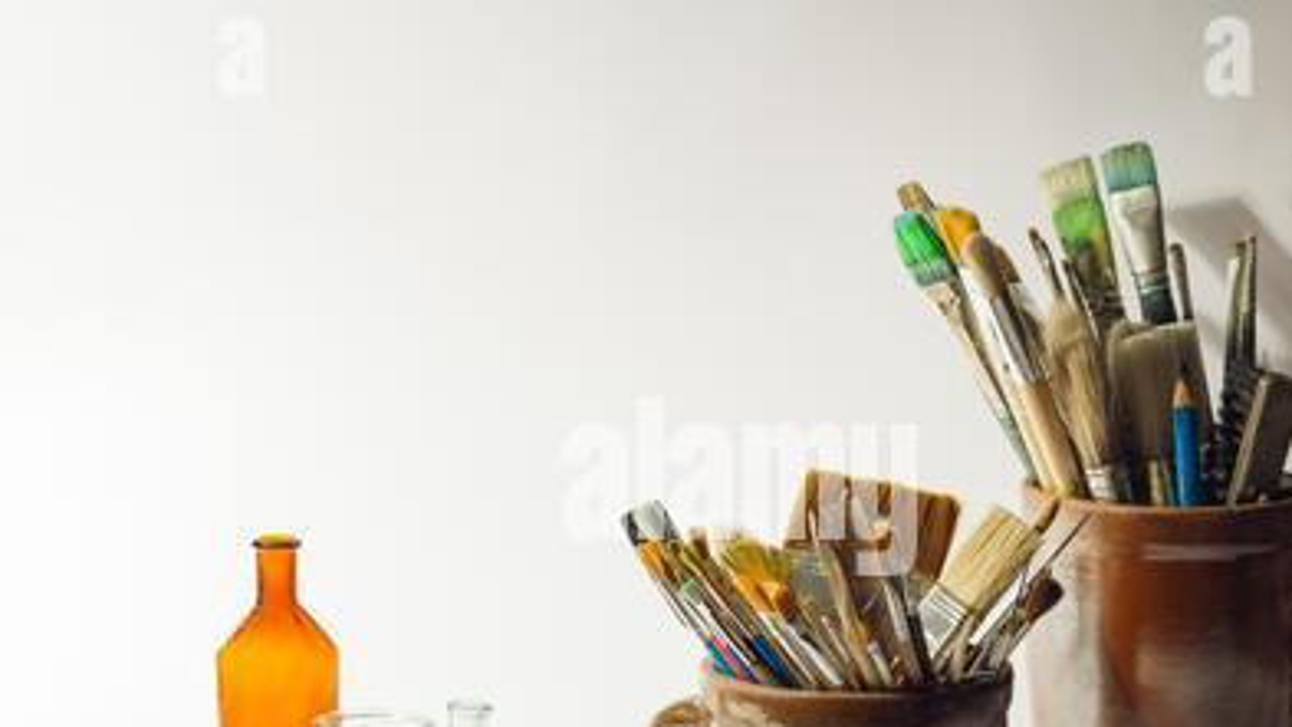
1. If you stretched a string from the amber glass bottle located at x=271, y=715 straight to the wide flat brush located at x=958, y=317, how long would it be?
1 foot
